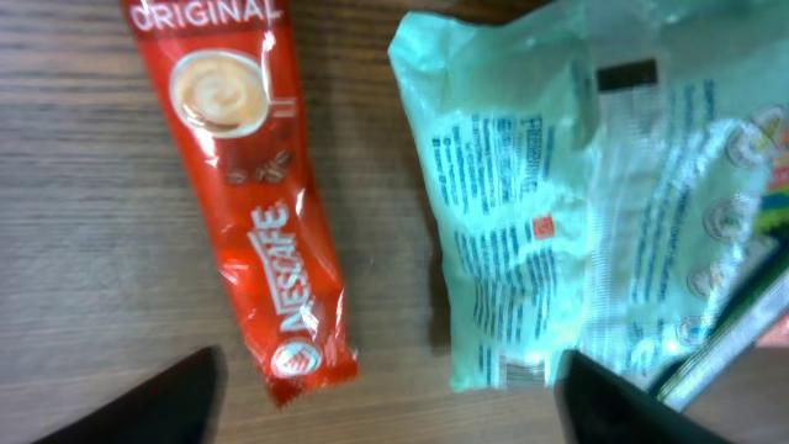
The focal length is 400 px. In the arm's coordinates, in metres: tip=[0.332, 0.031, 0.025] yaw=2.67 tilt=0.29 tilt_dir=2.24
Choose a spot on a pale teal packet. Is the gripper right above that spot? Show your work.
Pale teal packet: pixel (596, 154)
Spot straight below the gripper: (360, 274)
Error right in the picture ≈ 0.045 m
Error up in the picture ≈ 0.048 m
Picture right, in the arm's axes = (cos(yaw), sin(yaw)) = (cos(2.67), sin(2.67)) = (-0.891, 0.454)
Picture up, in the arm's axes = (-sin(yaw), cos(yaw)) = (-0.454, -0.891)
Move = error right × picture right + error up × picture up = 0.045 × (-0.891, 0.454) + 0.048 × (-0.454, -0.891) = (-0.062, -0.022) m
Goal = tip + move = (0.332, 0.031) + (-0.062, -0.022) = (0.270, 0.009) m
Length of the move = √((-0.062)² + (-0.022)²) = 0.066 m
Lined up (within 0.02 m)? 0.066 ≥ 0.02, so no
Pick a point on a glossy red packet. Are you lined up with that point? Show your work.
Glossy red packet: pixel (215, 43)
Spot straight below the gripper: (360, 274)
Error right in the picture ≈ -0.026 m
Error up in the picture ≈ 0.070 m
Picture right, in the arm's axes = (cos(yaw), sin(yaw)) = (cos(2.67), sin(2.67)) = (-0.891, 0.454)
Picture up, in the arm's axes = (-sin(yaw), cos(yaw)) = (-0.454, -0.891)
Move = error right × picture right + error up × picture up = -0.026 × (-0.891, 0.454) + 0.070 × (-0.454, -0.891) = (-0.009, -0.074) m
Goal = tip + move = (0.332, 0.031) + (-0.009, -0.074) = (0.323, -0.043) m
Length of the move = √((-0.009)² + (-0.074)²) = 0.075 m
Lined up (within 0.02 m)? 0.075 ≥ 0.02, so no
